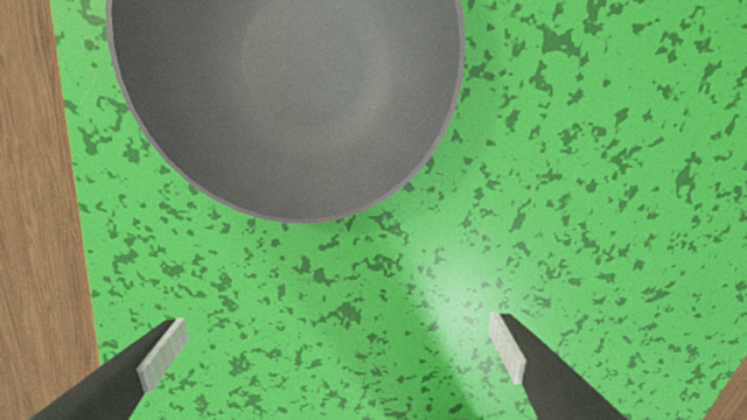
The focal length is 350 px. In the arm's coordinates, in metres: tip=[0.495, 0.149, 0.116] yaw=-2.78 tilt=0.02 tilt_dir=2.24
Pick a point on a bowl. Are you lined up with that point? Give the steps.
Bowl: at (291, 96)
Spot straight below the gripper: (353, 183)
Error right in the image ~ -0.041 m
Error up in the image ~ 0.053 m
Image right, in the arm's axes = (cos(yaw), sin(yaw)) = (cos(-2.78), sin(-2.78)) = (-0.935, -0.354)
Image up, in the arm's axes = (-sin(yaw), cos(yaw)) = (0.354, -0.935)
Move = error right * image right + error up * image up = -0.041 * (-0.935, -0.354) + 0.053 * (0.354, -0.935) = (0.057, -0.035) m
New position = tip + move = (0.495, 0.149) + (0.057, -0.035) = (0.552, 0.114) m
Distance to move = sqrt(0.057**2 + (-0.035)**2) = 0.067 m
Lined up (within 0.02 m)? 0.067 >= 0.02, so no
